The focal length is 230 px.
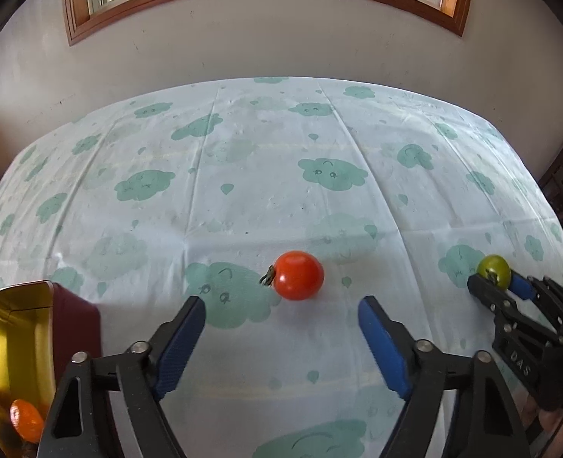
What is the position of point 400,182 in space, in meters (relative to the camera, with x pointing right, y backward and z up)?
(0.121, -0.214, 0.048)

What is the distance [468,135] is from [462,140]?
0.050m

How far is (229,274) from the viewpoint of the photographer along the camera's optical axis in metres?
0.153

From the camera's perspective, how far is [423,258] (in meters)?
0.165

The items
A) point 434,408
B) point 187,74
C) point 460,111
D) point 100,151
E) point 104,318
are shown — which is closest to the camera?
point 434,408

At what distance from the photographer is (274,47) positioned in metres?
0.614

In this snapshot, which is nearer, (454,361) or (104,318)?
(454,361)

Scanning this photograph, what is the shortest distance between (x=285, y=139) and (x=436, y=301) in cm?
21.5

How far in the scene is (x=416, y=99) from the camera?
353mm

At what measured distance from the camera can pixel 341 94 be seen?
0.324m

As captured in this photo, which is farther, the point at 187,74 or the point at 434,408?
the point at 187,74

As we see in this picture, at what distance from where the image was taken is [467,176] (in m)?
0.235

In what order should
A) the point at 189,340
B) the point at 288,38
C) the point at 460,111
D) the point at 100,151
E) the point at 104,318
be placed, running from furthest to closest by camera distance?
1. the point at 288,38
2. the point at 460,111
3. the point at 100,151
4. the point at 104,318
5. the point at 189,340

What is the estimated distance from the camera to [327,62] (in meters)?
0.662

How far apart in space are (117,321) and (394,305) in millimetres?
199

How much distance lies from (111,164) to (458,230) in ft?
1.290

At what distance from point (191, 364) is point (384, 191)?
212 millimetres

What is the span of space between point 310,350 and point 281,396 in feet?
0.111

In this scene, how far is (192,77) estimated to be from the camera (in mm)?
677

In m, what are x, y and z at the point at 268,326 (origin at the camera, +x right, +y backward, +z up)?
(-0.008, -0.135, -0.060)

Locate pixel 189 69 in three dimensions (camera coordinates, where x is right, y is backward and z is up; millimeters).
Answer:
(-331, -649, 579)

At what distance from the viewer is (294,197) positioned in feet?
0.638

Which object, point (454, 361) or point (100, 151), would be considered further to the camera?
point (100, 151)
